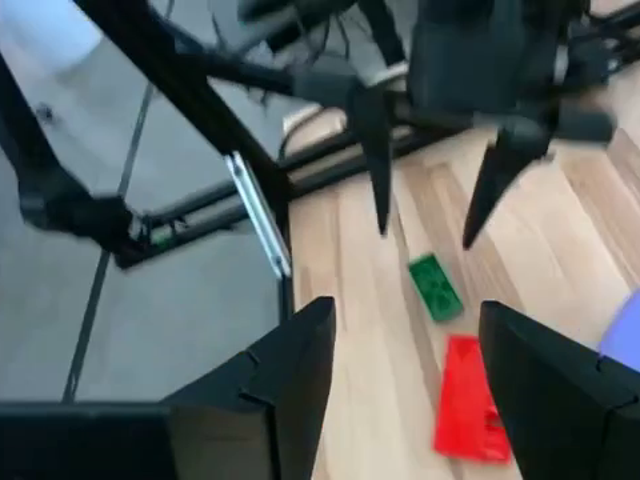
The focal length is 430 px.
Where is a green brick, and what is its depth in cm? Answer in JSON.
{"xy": [435, 287], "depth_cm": 41.5}
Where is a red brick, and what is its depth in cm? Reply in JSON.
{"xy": [474, 398], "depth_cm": 34.0}
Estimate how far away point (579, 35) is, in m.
0.491
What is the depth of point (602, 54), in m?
0.472
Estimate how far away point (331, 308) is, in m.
0.100
